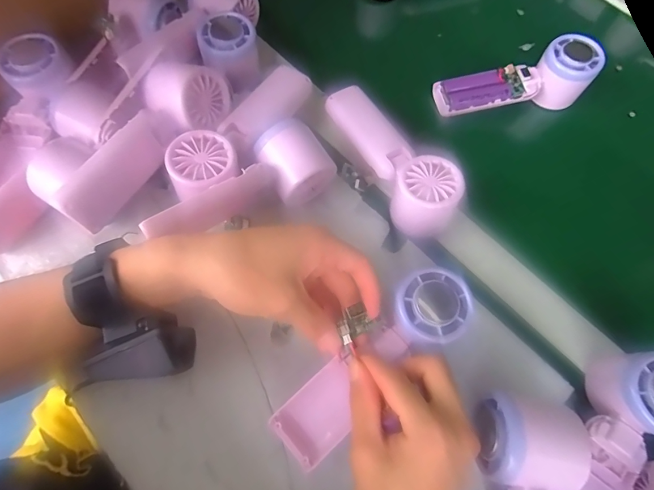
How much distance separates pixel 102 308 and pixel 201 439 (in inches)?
4.61

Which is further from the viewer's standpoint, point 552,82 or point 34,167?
point 552,82

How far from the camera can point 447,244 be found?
368 mm

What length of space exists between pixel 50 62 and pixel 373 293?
34.4 cm

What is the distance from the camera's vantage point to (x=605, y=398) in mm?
293

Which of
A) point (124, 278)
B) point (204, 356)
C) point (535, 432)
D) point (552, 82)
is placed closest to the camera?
point (124, 278)

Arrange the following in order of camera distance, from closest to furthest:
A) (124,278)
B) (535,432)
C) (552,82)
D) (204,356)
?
1. (124,278)
2. (535,432)
3. (204,356)
4. (552,82)

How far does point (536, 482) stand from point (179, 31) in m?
0.47

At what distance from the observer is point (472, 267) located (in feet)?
1.21

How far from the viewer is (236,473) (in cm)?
26.9

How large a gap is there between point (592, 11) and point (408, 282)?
58.3 centimetres

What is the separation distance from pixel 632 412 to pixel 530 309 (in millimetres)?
101

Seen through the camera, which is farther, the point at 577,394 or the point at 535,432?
the point at 577,394

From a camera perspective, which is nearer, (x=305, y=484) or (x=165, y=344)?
(x=165, y=344)

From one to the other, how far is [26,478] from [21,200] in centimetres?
24.5

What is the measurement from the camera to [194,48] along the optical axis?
377 millimetres

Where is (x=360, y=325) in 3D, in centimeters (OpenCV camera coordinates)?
(2.4, 5.7, 27.2)

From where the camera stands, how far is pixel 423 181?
0.32 meters

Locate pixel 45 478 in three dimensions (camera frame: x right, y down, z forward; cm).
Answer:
(-25.2, 20.9, 34.6)

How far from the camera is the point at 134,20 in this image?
0.38 metres

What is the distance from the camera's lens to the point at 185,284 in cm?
23.7

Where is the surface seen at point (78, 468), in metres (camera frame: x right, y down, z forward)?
(-0.232, 0.209, 0.362)

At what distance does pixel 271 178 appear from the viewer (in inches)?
12.22
